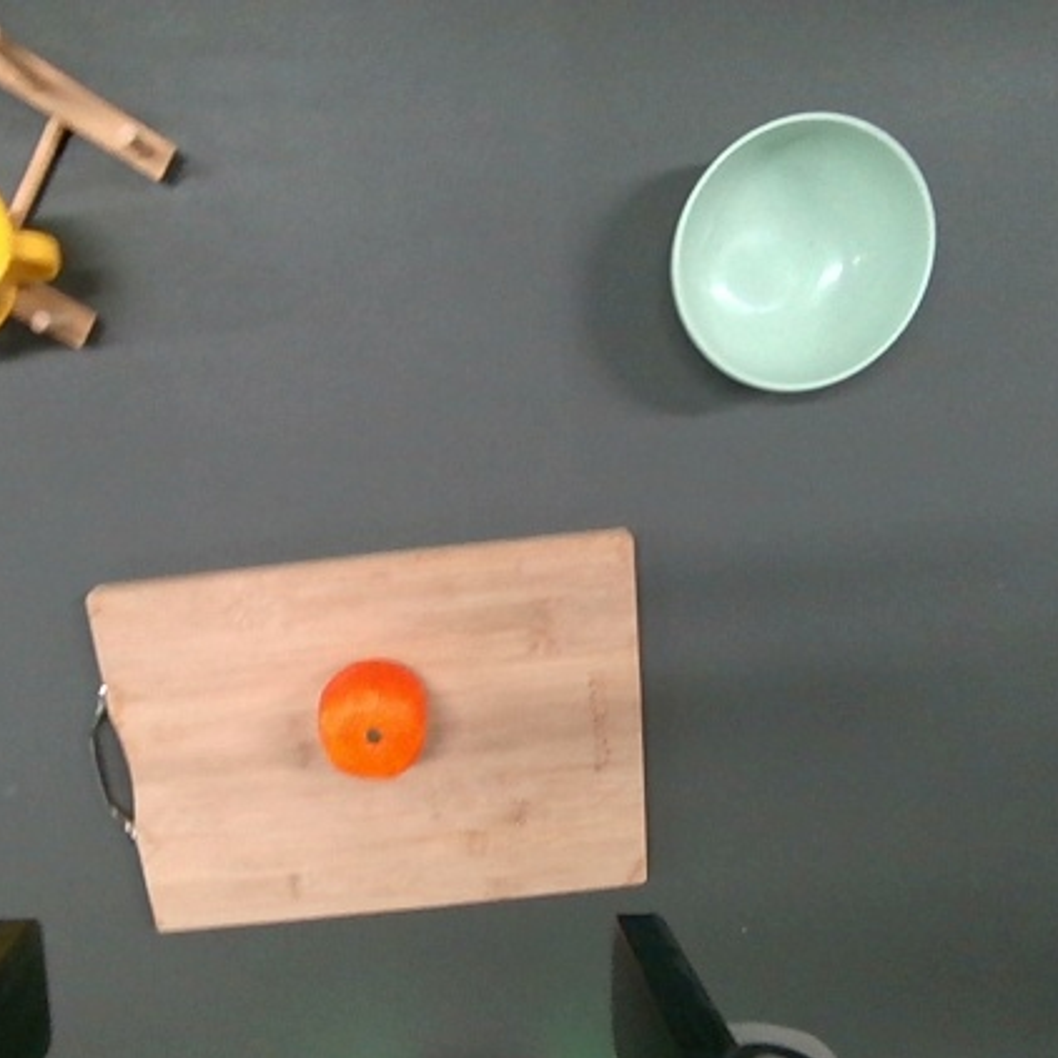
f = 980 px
In reality, the orange at <372, 703> is 6.2 cm wide.
The width across the bowl at <806, 231> works out to 13.2 cm.
